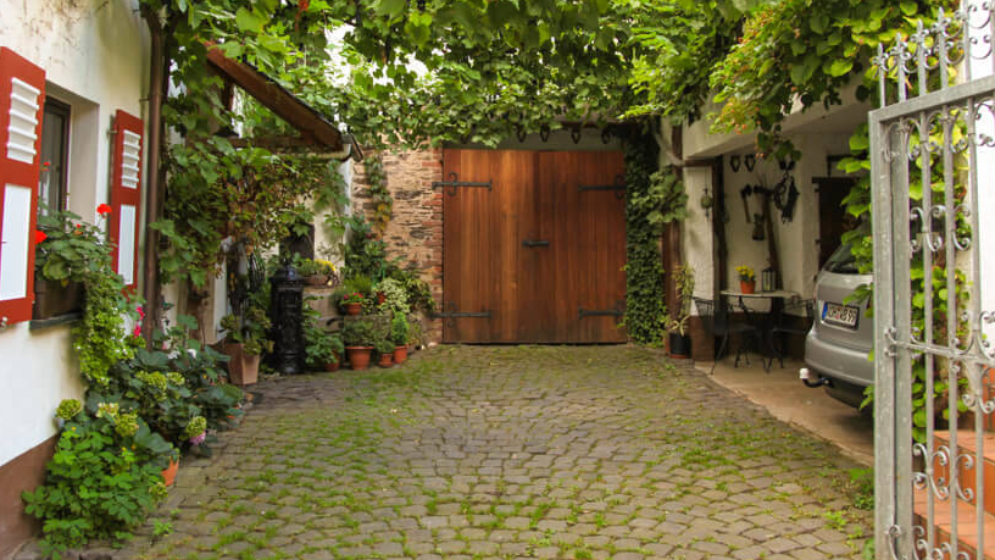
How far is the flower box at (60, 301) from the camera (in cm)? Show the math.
Endpoints: (34, 299), (83, 299)
Physical size ~ 22.2 cm
Apparent size = 83 - 34 = 49 px
Focal length ~ 790 px
Depth = focal length * physical size / apparent size = 790 * 22.2 / 49 = 357.9 cm
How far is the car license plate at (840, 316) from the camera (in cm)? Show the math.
Endpoints: (821, 312), (859, 318)
Physical size ~ 24.1 cm
Apparent size = sqrt((859 - 821)**2 + (318 - 312)**2) = 38 px
Depth = focal length * physical size / apparent size = 790 * 24.1 / 38 = 501.0 cm
